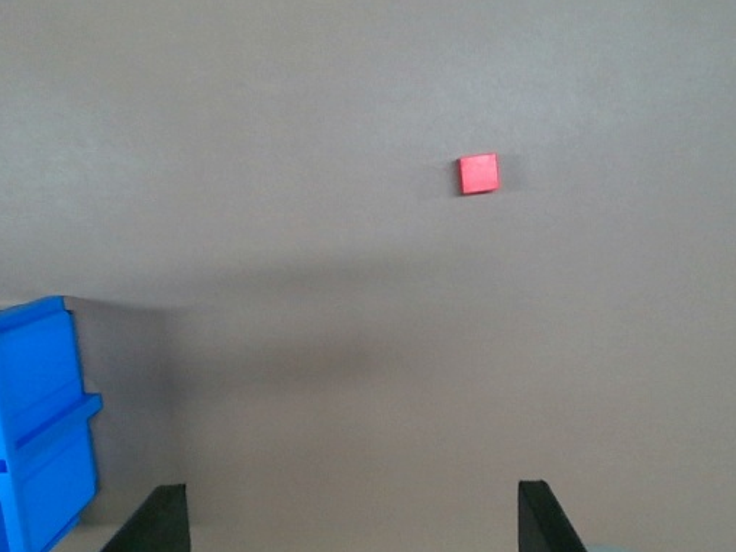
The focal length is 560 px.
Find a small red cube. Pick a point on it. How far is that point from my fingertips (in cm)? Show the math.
Where the fingertips would meet: pixel (354, 493), depth: about 16.4 cm
Small red cube: pixel (477, 170), depth: about 53.7 cm
Ahead = object depth - fingertip depth = 53.7 - 16.4 = 37.3 cm
Right of the fingertips: about 9.3 cm
Down from the fingertips: about -17.4 cm
Distance = sqrt(ahead^2 + right^2 + down^2) = sqrt(37.3^2 + 9.3^2 + (-17.4)^2) = 42.2 cm
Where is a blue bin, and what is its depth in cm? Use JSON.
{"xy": [9, 467], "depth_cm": 48.8}
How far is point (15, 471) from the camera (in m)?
0.50
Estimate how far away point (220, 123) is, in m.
0.57
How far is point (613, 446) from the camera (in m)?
0.62
